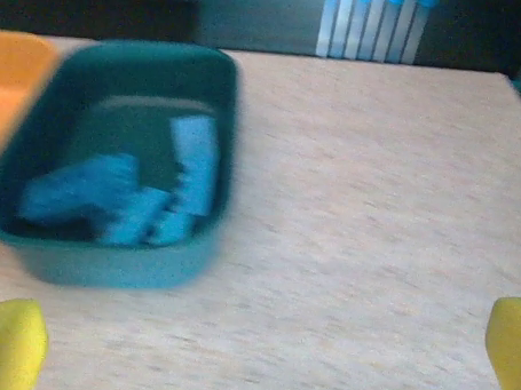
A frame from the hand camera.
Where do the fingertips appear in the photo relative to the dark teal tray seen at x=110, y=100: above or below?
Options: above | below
below
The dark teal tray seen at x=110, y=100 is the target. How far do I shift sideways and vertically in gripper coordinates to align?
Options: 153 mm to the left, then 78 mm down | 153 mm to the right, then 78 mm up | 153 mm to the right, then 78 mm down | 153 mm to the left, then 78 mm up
153 mm to the left, then 78 mm down
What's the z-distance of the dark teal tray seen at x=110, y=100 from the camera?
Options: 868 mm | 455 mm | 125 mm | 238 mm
455 mm
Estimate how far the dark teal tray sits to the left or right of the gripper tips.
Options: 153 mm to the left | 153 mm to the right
153 mm to the left
